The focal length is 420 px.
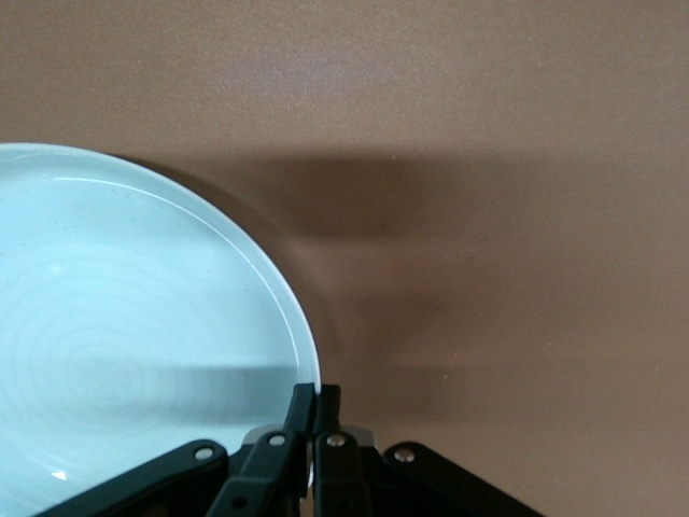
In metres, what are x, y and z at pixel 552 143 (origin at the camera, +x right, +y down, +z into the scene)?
(0.071, -0.040, 0.144)

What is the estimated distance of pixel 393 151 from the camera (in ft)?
0.474

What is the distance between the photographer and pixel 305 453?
0.124 meters

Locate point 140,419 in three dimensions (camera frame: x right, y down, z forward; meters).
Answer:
(-0.085, 0.066, 0.171)

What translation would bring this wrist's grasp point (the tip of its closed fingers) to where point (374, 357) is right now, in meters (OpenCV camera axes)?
(0.022, -0.021, 0.005)

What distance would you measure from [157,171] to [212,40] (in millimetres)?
48

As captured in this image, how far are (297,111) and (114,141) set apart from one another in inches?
2.55

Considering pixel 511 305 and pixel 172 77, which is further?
pixel 511 305

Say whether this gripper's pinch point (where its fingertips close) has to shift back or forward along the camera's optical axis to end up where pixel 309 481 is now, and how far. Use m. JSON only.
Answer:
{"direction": "back", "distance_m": 0.033}

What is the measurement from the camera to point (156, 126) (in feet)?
0.467

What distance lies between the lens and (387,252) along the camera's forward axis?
0.155 metres

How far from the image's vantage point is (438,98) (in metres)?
0.140

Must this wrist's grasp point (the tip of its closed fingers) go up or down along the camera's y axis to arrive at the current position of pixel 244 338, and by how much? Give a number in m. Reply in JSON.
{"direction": "up", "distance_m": 0.030}

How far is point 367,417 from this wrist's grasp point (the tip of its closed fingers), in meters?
0.025

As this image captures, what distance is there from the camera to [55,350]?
6.41 inches

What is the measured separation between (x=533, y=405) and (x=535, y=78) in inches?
5.08

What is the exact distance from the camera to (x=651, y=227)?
0.500ft

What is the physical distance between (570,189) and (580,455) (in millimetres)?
120

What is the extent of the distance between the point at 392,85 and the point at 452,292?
0.078 metres

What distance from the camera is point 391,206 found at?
15.0 cm

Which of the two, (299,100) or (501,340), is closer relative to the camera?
(299,100)

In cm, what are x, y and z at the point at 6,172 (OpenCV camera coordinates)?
(-11.3, -2.9, 13.7)

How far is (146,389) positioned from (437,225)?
132mm

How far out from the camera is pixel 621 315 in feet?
0.535
